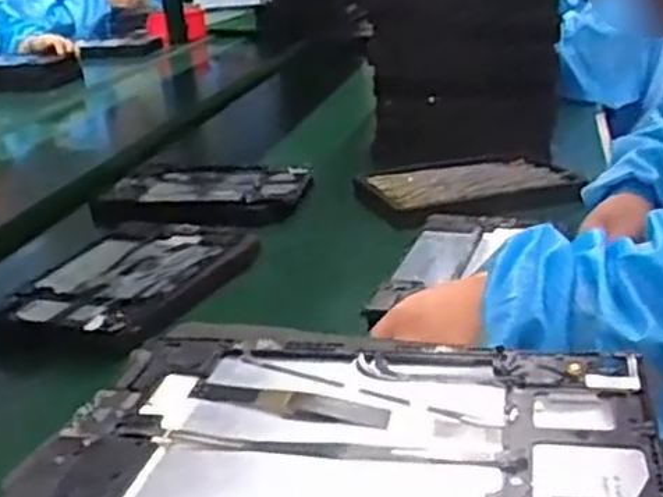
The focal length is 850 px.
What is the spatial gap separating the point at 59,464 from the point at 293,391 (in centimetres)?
9.9

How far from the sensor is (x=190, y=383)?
392mm

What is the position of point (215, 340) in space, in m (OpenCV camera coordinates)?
(-0.058, 0.046, 0.429)

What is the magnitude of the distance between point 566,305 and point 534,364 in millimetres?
122

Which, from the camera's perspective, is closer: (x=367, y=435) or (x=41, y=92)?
(x=367, y=435)

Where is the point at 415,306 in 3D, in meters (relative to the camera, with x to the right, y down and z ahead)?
(0.053, 0.037, 0.533)

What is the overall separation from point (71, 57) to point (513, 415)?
175.9cm

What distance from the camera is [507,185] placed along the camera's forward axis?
3.265ft

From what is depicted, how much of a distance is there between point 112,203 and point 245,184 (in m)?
0.161

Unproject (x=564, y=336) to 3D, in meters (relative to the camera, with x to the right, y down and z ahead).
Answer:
(0.135, 0.051, 0.487)

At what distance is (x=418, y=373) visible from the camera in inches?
15.33

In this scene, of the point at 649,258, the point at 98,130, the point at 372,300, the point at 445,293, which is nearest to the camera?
the point at 649,258

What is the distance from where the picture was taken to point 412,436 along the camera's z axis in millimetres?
339

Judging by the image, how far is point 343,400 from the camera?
1.215 feet

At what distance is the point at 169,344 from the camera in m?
0.431

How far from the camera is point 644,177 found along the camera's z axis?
0.766 metres

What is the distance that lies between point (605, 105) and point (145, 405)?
1.223 metres

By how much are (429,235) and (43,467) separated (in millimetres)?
556

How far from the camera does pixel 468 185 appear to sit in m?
1.003

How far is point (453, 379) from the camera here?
0.384 metres

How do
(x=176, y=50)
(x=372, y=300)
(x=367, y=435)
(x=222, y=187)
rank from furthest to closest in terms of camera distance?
(x=176, y=50), (x=222, y=187), (x=372, y=300), (x=367, y=435)

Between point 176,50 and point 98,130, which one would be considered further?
point 98,130

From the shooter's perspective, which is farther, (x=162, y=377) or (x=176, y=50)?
(x=176, y=50)
